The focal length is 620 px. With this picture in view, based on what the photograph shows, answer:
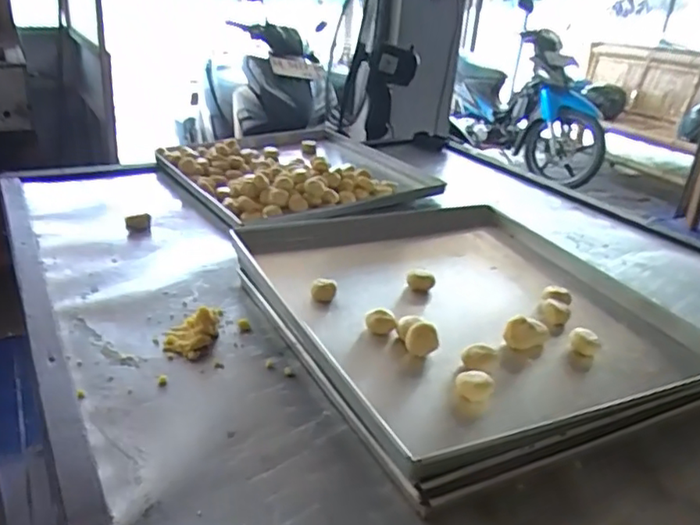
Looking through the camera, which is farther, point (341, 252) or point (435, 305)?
point (341, 252)

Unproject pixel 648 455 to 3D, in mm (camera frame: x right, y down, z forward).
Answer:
(312, 203, 671)

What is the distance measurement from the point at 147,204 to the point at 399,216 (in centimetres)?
58.0

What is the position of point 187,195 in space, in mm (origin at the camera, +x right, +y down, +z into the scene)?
(-338, -139, 1261)

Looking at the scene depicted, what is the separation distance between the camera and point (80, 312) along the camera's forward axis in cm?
81.9

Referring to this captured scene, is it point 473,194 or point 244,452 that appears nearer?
point 244,452

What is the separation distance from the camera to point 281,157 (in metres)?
1.467

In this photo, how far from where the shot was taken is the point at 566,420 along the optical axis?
0.642m

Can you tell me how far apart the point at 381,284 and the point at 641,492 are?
0.405 meters

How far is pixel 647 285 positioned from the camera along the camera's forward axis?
106.0 centimetres

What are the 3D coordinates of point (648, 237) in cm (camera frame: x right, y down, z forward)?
(58.0, -5.0, 124.4)

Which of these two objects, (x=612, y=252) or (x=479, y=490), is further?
(x=612, y=252)

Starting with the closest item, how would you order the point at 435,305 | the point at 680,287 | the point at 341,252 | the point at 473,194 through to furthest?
the point at 435,305, the point at 341,252, the point at 680,287, the point at 473,194

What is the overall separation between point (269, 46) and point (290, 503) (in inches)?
86.76

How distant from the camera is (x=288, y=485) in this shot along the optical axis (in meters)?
0.588

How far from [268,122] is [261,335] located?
1.683 meters

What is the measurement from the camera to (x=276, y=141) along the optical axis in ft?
4.932

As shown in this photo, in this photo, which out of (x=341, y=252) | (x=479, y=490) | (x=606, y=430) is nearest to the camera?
(x=479, y=490)

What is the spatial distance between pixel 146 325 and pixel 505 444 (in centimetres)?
47.5

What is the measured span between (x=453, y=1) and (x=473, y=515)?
168.8 cm

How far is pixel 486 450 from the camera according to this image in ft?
1.935

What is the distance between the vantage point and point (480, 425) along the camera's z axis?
2.213 ft

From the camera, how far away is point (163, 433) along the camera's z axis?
2.089 ft
